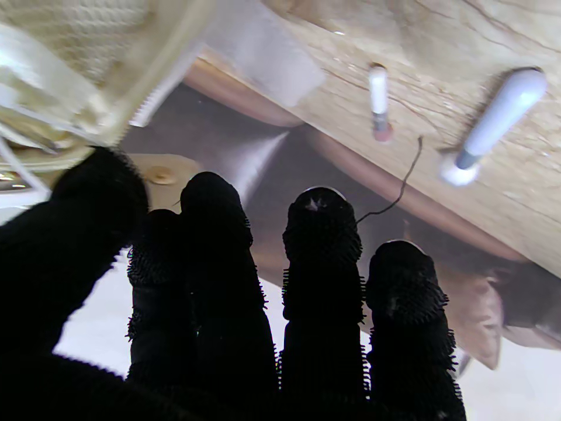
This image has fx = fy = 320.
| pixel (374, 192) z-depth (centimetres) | 48 |
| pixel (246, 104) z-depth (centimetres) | 45 |
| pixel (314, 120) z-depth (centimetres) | 42 |
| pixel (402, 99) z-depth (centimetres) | 23 |
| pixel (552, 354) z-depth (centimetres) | 52 |
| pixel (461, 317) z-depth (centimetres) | 50 |
